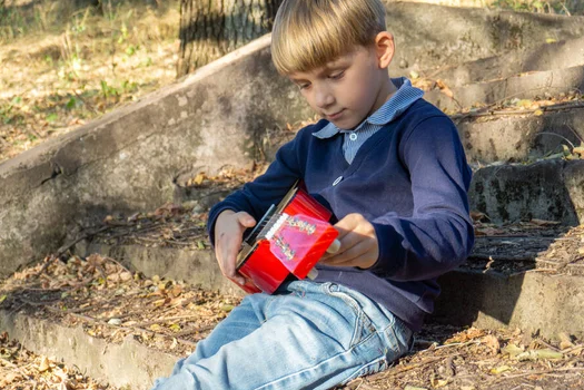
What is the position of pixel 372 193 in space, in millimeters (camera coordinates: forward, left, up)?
(2554, -242, 5)

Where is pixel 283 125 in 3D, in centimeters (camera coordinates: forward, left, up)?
(516, 5, 43)

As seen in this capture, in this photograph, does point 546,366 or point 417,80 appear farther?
point 417,80

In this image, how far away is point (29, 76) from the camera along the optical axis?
7.79 m

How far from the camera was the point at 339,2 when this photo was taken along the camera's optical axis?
2.48 metres

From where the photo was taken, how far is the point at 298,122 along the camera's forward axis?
5.19 m

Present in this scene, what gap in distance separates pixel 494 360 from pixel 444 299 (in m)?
0.49

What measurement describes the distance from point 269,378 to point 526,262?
999 millimetres

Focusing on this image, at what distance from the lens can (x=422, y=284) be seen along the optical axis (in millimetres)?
2526

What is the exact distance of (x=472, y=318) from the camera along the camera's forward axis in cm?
286

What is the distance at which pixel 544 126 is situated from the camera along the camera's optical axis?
12.5 feet

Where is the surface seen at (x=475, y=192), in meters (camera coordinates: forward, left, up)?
(3.58, -0.78, 0.01)

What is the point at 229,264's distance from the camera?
8.33ft

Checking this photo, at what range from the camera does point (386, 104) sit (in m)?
2.58

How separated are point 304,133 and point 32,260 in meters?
2.29

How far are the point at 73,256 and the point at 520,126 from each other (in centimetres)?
244

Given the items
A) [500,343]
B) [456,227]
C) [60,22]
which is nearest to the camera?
[456,227]

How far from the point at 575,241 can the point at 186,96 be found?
2624 millimetres

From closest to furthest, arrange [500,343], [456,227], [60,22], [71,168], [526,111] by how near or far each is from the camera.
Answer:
1. [456,227]
2. [500,343]
3. [526,111]
4. [71,168]
5. [60,22]

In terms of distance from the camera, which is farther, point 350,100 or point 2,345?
point 2,345

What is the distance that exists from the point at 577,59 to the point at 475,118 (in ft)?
3.46

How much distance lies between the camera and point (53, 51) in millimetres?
8490

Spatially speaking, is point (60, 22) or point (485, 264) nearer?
point (485, 264)
